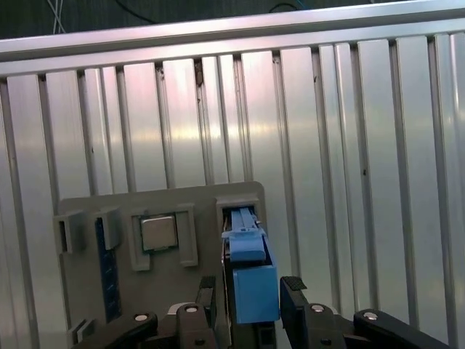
<question>how wide would u say the square chip located at column 158, row 233 is
Give it in cm. Leave out the unit.</question>
<answer>3.2</answer>
<question>Out of the disk located at column 251, row 270 and the square chip located at column 158, row 233, which is closer in?</question>
<answer>disk</answer>
<question>how far is it the square chip located at column 158, row 233 to the disk located at column 251, row 270
Give it in cm. Leave out the unit.</question>
<answer>16.3</answer>
<question>Please report the distance between the lens and the holder located at column 175, row 207. Give it in cm. Leave out the unit.</question>
<answer>28.1</answer>
